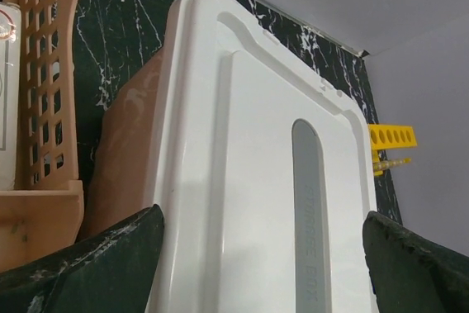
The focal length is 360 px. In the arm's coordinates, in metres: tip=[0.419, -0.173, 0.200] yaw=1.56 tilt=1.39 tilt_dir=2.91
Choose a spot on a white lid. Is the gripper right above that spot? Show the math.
White lid: pixel (261, 303)
Spot straight below the gripper: (210, 229)
Offset right in the picture ~ 0.042 m
Offset up in the picture ~ -0.031 m
Picture right, in the arm's axes = (cos(yaw), sin(yaw)) = (cos(1.56), sin(1.56)) = (0.011, 1.000)
Picture up, in the arm's axes = (-sin(yaw), cos(yaw)) = (-1.000, 0.011)
Move = offset right * picture right + offset up * picture up = 0.042 * (0.011, 1.000) + (-0.031) * (-1.000, 0.011) = (0.031, 0.042) m
Goal = tip + move = (0.419, -0.173) + (0.031, 0.042) = (0.450, -0.131) m
Distance to move = sqrt(0.031**2 + 0.042**2) = 0.052 m
Lined up (within 0.02 m)? 0.052 >= 0.02, so no
